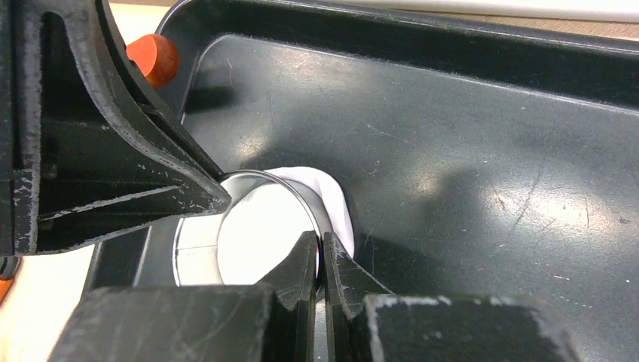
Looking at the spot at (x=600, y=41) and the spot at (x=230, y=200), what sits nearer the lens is the spot at (x=600, y=41).
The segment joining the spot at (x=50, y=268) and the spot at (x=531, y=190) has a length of 33.5 cm.
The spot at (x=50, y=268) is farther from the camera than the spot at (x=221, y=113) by 5.2 cm.
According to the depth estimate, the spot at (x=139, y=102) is 11.2 cm from the camera.
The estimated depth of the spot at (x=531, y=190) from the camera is 14.3 cm.
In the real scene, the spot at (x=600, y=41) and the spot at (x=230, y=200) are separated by 16.9 cm, point to point.
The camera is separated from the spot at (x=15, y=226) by 9.9 cm.
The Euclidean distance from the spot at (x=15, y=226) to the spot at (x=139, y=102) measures 5.3 cm.
